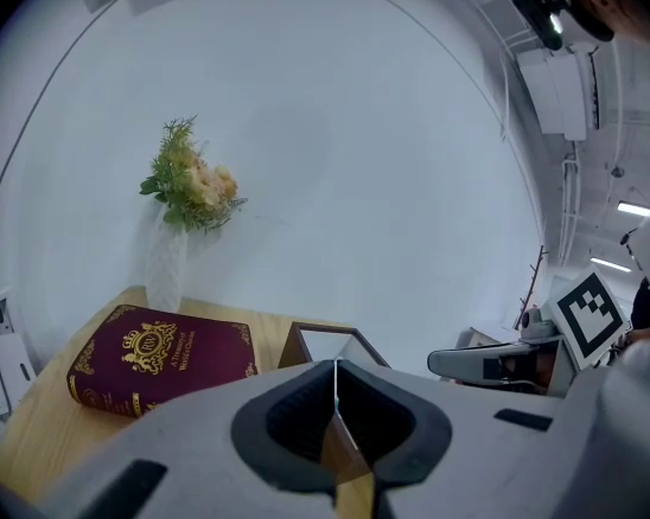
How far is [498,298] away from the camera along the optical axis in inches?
41.29

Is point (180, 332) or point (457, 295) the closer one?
point (180, 332)

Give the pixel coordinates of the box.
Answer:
[310, 341]

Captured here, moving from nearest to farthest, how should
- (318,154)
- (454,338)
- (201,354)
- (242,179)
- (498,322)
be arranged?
(201,354) → (242,179) → (318,154) → (454,338) → (498,322)

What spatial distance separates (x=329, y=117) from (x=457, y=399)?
0.55 meters

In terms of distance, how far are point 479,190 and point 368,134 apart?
2.202 ft

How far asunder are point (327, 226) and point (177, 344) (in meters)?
0.39

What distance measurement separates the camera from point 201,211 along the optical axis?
0.908 feet

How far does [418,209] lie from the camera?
0.55m

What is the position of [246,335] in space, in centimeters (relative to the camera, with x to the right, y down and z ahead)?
(-12.6, 11.9, 25.6)

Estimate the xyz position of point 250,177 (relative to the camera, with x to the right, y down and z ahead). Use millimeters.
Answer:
(-163, -183, 367)

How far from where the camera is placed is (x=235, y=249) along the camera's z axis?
38.4 cm

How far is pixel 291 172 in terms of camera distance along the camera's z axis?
0.40 meters

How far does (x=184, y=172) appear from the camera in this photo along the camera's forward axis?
0.22m

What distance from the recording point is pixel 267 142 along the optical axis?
36.3 centimetres

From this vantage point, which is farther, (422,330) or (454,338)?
(454,338)

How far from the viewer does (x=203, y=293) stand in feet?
1.22

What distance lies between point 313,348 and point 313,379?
0.21 meters
